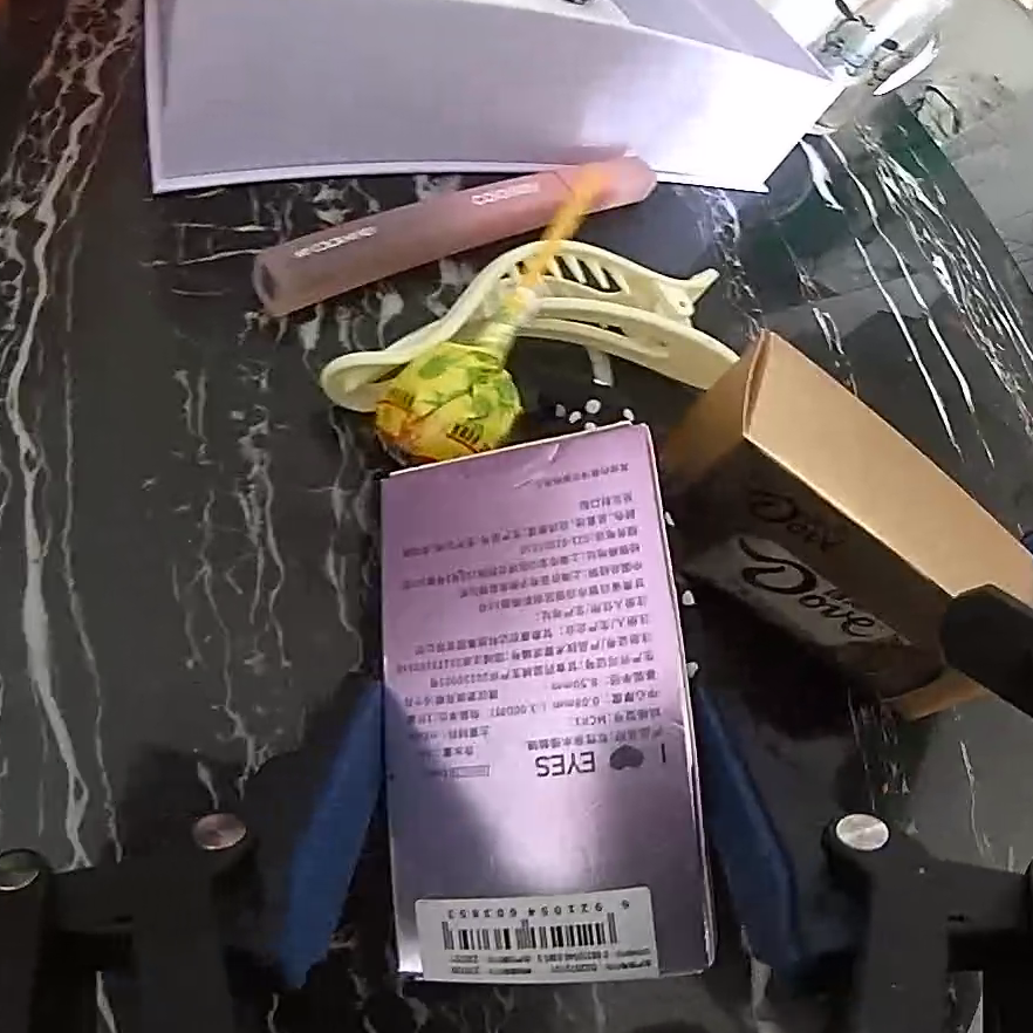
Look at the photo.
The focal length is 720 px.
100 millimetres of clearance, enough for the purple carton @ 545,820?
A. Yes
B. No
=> A. Yes
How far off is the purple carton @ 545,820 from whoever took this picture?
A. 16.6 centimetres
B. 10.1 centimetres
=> B. 10.1 centimetres
